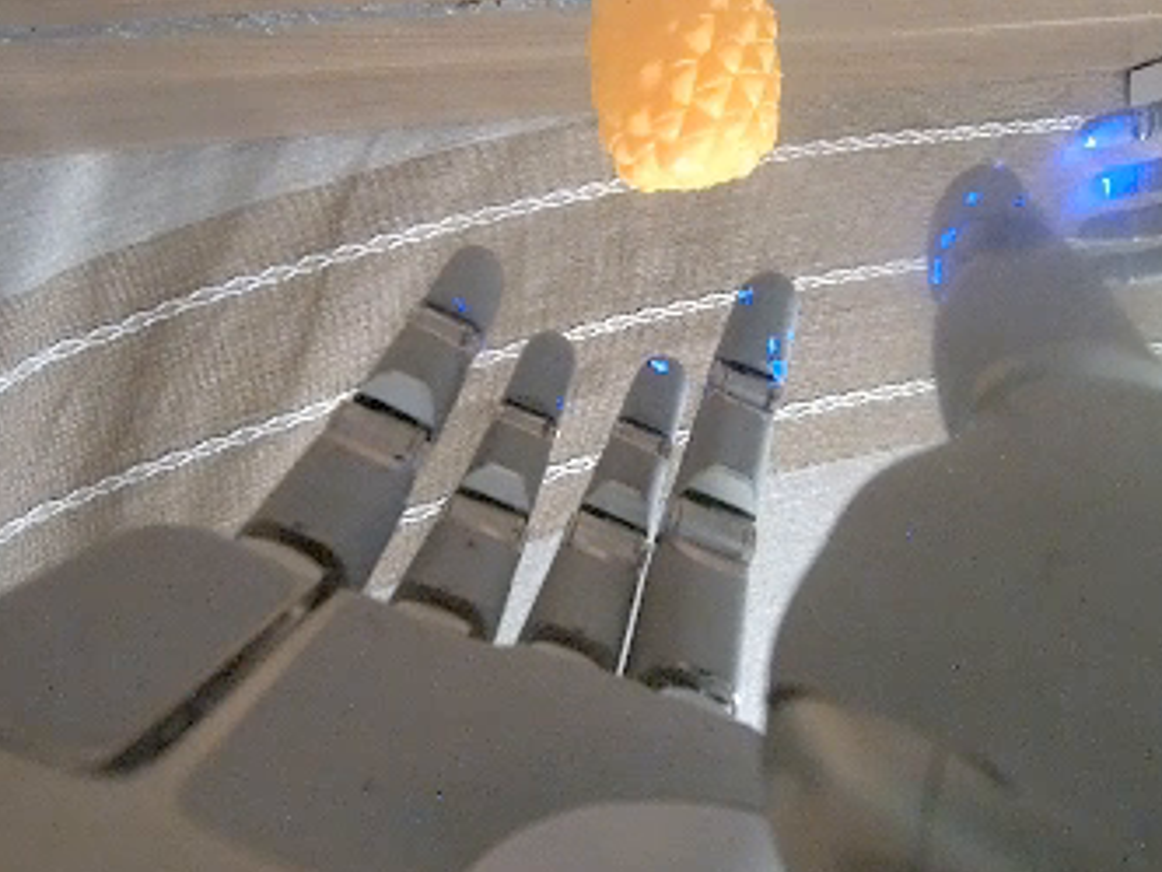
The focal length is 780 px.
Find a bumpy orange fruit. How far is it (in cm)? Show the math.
Pixel: (687, 75)
Opposite edges: (593, 64), (775, 48)
Size in pixels = √((775 − 593)² + (64 − 48)²) = 183 px
Real size ≈ 7.4 cm
Depth = focal length × real size / size in pixels = 780 × 7.4 / 183 = 31.5 cm
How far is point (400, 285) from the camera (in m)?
0.640
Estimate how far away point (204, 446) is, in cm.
63.2
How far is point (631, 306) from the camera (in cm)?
67.6
